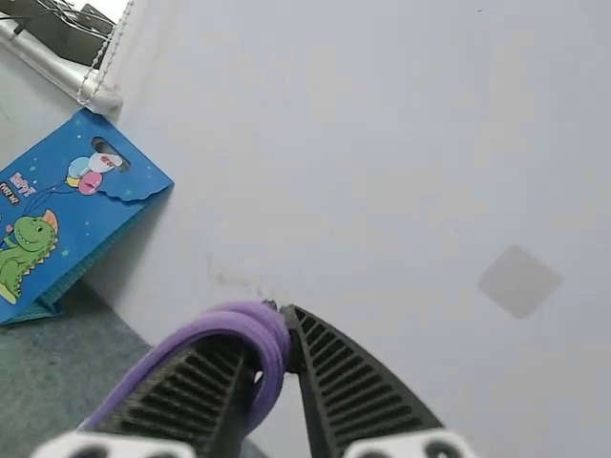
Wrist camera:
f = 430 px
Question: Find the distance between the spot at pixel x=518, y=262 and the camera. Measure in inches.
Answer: ~17.1 inches.

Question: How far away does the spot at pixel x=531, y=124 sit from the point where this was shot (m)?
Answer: ~0.423 metres.

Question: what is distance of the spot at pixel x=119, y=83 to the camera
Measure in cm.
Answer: ~63.5 centimetres.

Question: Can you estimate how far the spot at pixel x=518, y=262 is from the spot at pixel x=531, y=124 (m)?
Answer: ~0.137 metres.

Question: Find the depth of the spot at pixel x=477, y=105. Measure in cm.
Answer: ~44.0 centimetres.

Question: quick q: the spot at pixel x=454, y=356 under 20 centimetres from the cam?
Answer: No.

